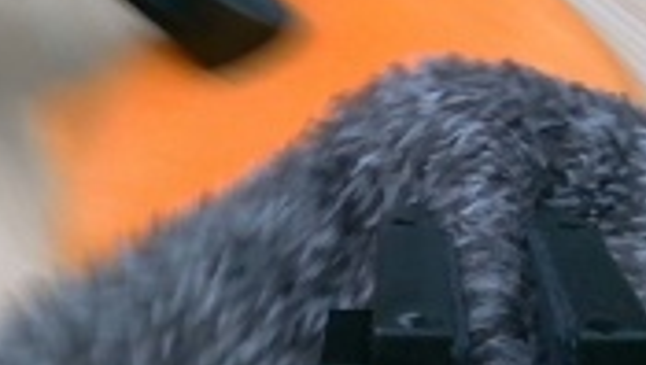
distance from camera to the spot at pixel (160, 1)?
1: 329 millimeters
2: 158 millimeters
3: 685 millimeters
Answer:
2: 158 millimeters
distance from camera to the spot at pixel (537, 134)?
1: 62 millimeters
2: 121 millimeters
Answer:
2: 121 millimeters
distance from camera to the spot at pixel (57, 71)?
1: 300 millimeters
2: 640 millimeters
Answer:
1: 300 millimeters
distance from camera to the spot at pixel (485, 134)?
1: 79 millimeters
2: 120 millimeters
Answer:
2: 120 millimeters
